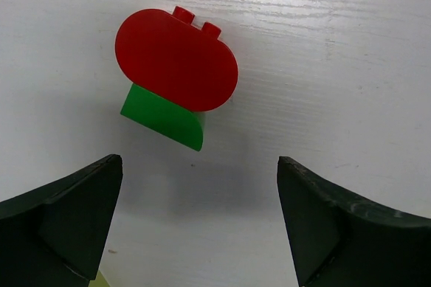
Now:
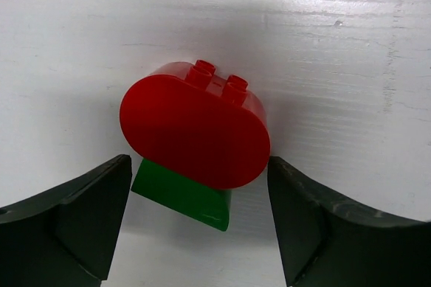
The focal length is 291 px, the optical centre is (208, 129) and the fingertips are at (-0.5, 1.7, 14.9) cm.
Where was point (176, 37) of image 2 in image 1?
out of view
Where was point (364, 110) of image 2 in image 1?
[311, 58]
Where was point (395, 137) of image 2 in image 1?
[334, 82]
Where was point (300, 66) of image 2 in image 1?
[263, 18]
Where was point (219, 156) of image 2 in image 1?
[198, 81]
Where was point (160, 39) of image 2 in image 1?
out of view
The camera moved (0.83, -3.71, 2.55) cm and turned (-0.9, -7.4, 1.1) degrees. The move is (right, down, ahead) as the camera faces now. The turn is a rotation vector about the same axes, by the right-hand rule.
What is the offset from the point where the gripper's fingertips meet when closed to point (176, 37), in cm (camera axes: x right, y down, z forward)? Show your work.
In image 1: out of view, so can't triangulate
Estimated depth ≈ 13.4 cm
Right of the camera = (x - centre x) · depth / focal length = (176 - 208) · 13.4 / 291 = -1.5 cm
Down from the camera = (y - centre y) · depth / focal length = (37 - 129) · 13.4 / 291 = -4.2 cm
Offset = (right, down, depth) - fingertips = (-1.5, -4.2, 13.4) - (-0.5, 1.7, 14.9) = (-1.0, -5.9, -1.5) cm
Would the fingertips close on that exact spot? no
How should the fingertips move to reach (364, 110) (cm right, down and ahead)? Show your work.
In image 1: (311, 58)
Lens distortion: small
With the camera's turn undone = (311, 58) rotated by (0.9, 7.4, -1.1) degrees = (355, 46)
Disparity in y = 46 - 110 = -64 px
Pixels from centre = 46 - 129 = -83 px
Depth = (focal length · move down - pixels from centre · move ahead) / disparity = (291 · (-3.71) - (-83) · 2.55) / (-64) = (-1079.61 - (-211.65)) / (-64) = -867.96 / (-64) = 13.6 cm
Right of the camera = (x - centre x) · depth / focal length = (364 - 208) · 13.6 / 291 = 7.3 cm
Down from the camera = (y - centre y) · depth / focal length = (110 - 129) · 13.6 / 291 = -0.9 cm
Offset = (right, down, depth) - fingertips = (7.3, -0.9, 13.6) - (-0.5, 1.7, 14.9) = (7.8, -2.6, -1.3) cm
Would the fingertips close on that exact spot? no
